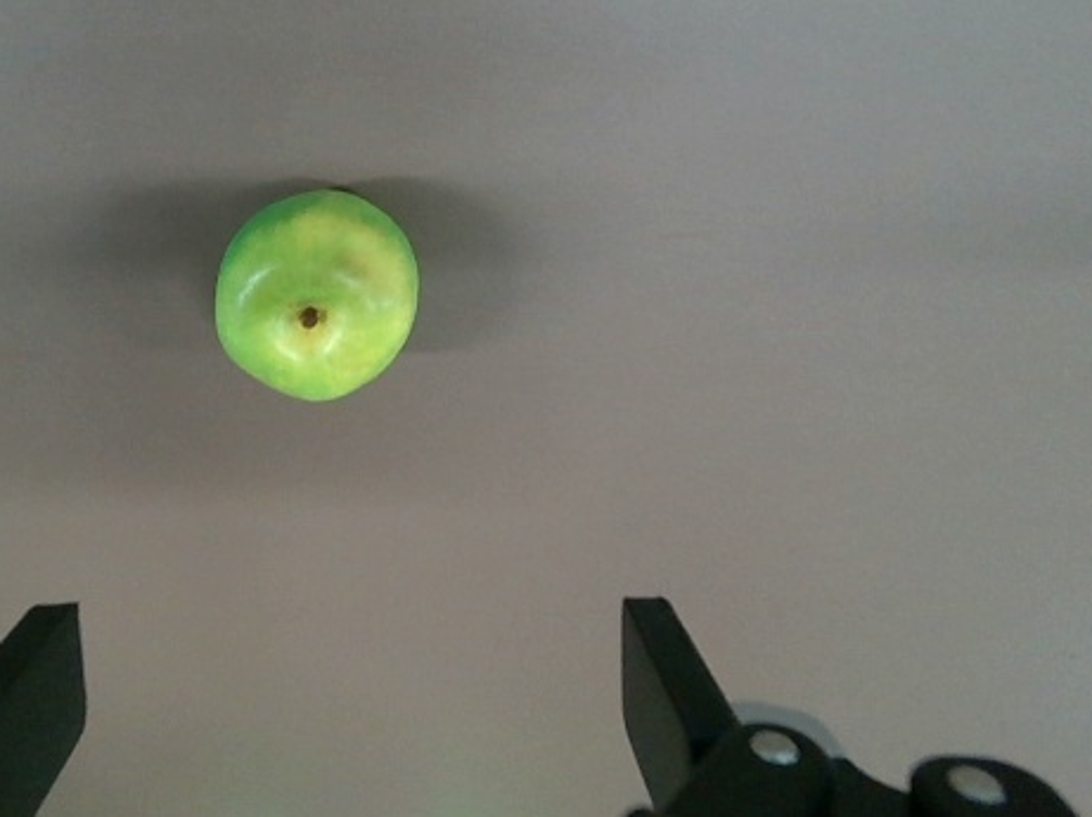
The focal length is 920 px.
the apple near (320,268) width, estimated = 0.075 m
